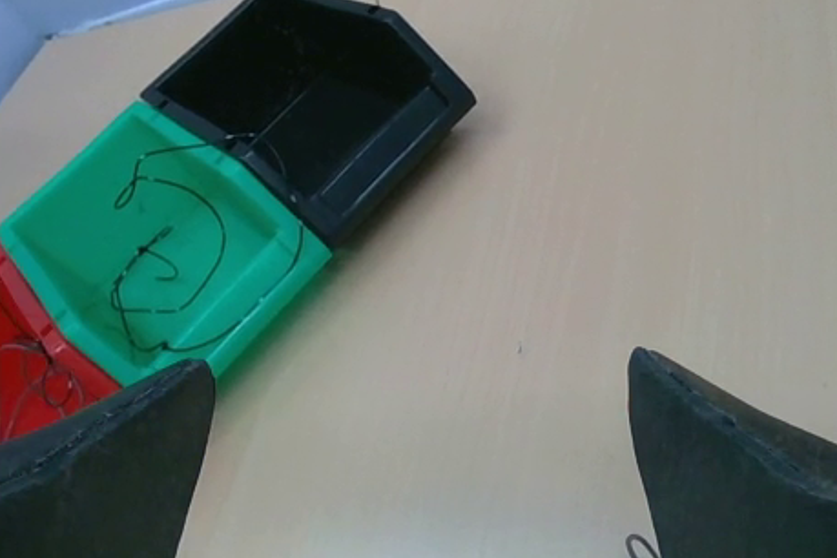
### Is rightward gripper motion going to take it toward the black plastic bin at (320, 90)? Yes or no?
No

### Express, in the camera's frame, the shift needed to bring the black plastic bin at (320, 90) to the location of the green plastic bin at (101, 241): left/right, up/down, forward/back. Give it in millimetres. Positive means left and up and forward.
[131, -110, -55]

